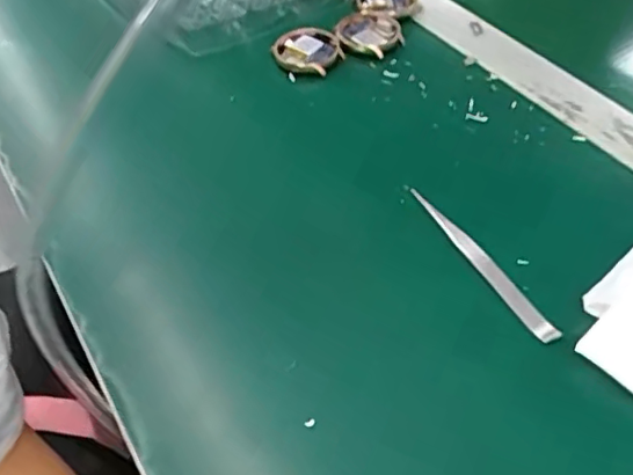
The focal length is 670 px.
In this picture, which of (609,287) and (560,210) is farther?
(560,210)

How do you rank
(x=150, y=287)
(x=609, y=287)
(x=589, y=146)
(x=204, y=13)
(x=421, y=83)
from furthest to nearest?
(x=150, y=287)
(x=204, y=13)
(x=421, y=83)
(x=589, y=146)
(x=609, y=287)

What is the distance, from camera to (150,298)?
0.72 metres

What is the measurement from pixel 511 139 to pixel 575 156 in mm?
39

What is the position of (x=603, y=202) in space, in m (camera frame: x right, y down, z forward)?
(0.172, -0.021, 0.399)

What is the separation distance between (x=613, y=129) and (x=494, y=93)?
0.253 feet

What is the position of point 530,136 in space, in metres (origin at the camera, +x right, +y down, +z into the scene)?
(0.131, -0.062, 0.407)

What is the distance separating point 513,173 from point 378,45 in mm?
137

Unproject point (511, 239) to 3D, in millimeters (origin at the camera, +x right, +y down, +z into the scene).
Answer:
(126, 1, 428)

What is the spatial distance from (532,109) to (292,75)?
163 millimetres

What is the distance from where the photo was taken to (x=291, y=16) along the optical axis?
507 millimetres

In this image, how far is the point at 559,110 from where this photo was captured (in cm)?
42.5

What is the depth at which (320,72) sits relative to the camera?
0.45 meters

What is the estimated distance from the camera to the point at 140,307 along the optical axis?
729 millimetres

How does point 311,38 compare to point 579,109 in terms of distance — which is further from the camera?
point 311,38

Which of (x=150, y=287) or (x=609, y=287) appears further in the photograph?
(x=150, y=287)

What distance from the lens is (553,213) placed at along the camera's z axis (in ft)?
1.37

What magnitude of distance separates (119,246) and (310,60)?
1.193ft

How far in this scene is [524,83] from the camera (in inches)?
17.96

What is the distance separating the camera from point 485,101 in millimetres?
429

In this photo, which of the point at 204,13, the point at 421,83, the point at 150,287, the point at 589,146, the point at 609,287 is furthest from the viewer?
the point at 150,287

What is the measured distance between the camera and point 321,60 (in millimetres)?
468

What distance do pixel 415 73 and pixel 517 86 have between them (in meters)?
0.07
